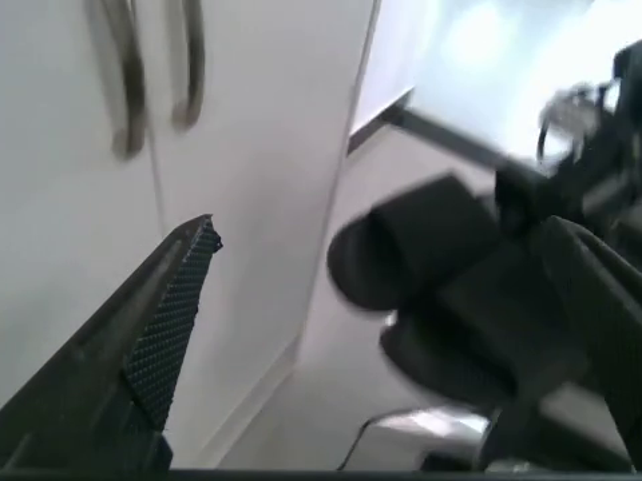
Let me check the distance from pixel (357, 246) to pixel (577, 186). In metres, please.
approx. 0.167 metres

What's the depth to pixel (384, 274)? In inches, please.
approx. 12.8 inches

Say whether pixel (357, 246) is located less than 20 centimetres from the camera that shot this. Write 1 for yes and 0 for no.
0

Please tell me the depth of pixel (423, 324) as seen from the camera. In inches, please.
approx. 12.9 inches

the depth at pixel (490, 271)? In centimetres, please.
approx. 31.7 centimetres

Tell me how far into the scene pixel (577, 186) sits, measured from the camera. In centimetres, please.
approx. 30.8 centimetres

